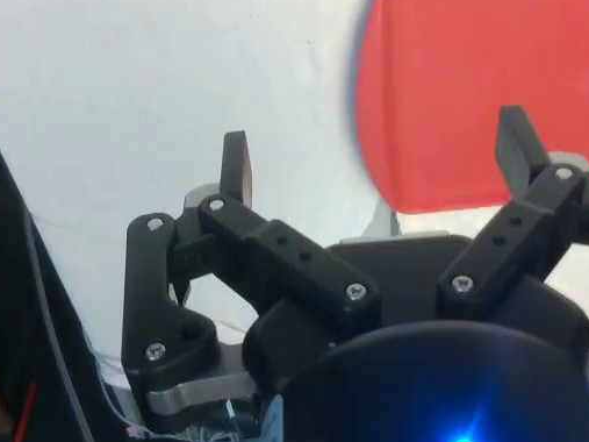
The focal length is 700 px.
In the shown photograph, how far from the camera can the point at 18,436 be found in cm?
112.7

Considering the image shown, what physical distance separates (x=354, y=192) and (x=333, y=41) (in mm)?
173

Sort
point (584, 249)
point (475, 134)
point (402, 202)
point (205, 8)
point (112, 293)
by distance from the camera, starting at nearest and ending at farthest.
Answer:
point (205, 8), point (475, 134), point (402, 202), point (584, 249), point (112, 293)

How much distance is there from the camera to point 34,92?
2.058 ft

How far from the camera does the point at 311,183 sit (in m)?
0.703

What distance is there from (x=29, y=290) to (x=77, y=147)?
0.754m

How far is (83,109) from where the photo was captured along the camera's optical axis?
0.640m

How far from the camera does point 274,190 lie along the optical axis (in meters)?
0.709

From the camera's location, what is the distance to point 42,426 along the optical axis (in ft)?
3.723

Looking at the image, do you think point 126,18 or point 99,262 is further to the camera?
point 99,262

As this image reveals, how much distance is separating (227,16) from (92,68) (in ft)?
0.423

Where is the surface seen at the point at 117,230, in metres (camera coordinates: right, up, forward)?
(-0.190, -0.011, 0.753)

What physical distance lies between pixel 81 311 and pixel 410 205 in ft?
1.384

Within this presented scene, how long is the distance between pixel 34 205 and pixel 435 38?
429 mm

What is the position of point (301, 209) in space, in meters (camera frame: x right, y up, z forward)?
(0.007, 0.011, 0.729)

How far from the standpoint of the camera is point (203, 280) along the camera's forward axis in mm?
811

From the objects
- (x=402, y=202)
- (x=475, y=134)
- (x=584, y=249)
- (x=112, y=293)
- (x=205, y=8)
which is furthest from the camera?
(x=112, y=293)

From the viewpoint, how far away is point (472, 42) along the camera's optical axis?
59.1cm

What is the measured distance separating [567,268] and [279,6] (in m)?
0.445

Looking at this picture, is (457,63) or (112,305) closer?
(457,63)

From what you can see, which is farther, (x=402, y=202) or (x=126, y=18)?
(x=402, y=202)

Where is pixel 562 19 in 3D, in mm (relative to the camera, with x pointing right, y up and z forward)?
(213, 160, 577)

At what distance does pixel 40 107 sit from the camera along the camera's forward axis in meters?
0.638
